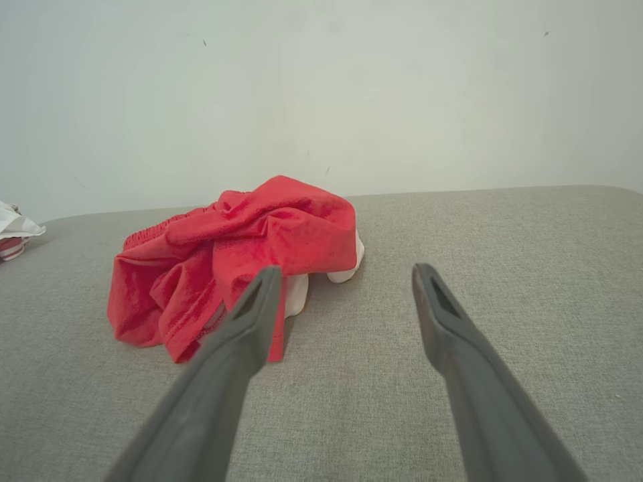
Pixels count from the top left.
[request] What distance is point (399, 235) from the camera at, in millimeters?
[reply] 360
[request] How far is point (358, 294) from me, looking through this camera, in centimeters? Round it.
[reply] 28
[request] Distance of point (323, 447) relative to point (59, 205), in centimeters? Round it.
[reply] 100
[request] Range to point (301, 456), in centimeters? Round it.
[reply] 18
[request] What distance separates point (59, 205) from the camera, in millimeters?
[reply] 898
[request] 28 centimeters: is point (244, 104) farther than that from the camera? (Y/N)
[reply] Y
